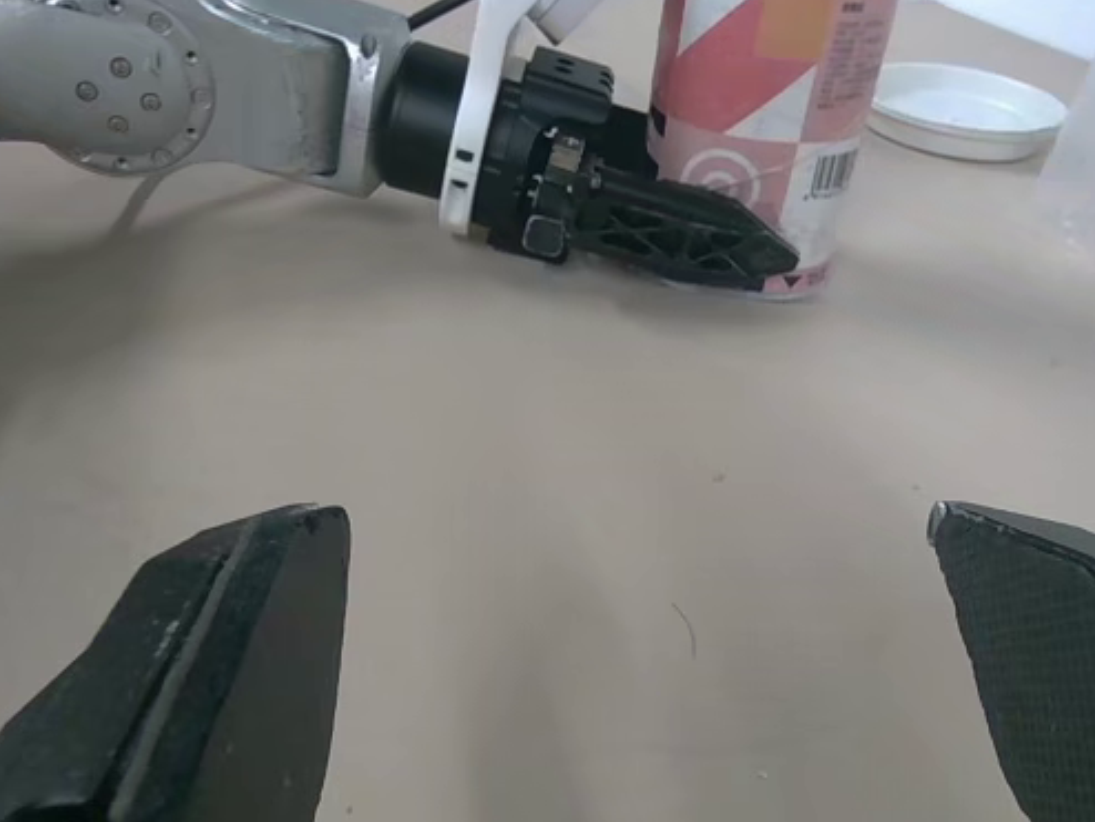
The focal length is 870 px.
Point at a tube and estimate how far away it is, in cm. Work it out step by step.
Location: (790, 52)
Endpoints: (656, 57), (864, 110)
Size in pixels = sqrt((864 - 656)^2 + (110 - 57)^2) = 215 px
Physical size ≈ 6.2 cm
Depth = focal length * physical size / size in pixels = 870 * 6.2 / 215 = 25.1 cm
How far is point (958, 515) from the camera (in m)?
0.096
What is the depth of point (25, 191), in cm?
28.7
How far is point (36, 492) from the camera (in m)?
0.180
